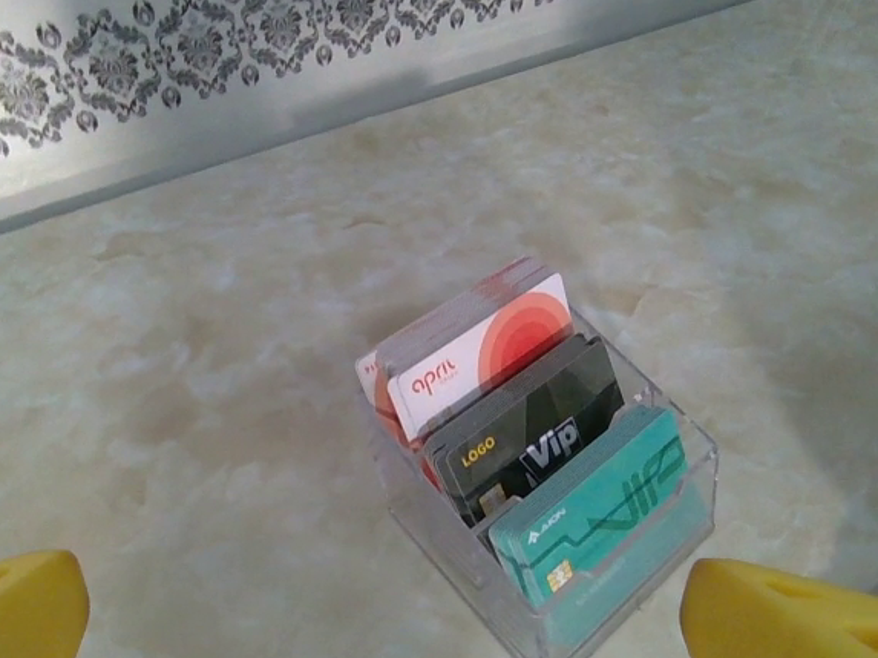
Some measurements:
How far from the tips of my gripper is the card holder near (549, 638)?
approx 14.4 centimeters
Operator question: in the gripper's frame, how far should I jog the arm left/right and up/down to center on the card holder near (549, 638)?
right 5.9 centimeters, down 10.6 centimeters
